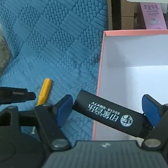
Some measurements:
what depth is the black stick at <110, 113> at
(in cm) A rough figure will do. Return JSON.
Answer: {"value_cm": 12}
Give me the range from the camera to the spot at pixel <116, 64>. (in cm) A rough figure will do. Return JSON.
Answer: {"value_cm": 38}
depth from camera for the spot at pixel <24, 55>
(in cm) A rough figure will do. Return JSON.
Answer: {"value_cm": 49}
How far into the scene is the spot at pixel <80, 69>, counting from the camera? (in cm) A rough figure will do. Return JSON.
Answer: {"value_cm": 41}
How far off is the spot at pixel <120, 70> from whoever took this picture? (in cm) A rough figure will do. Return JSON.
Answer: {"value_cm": 38}
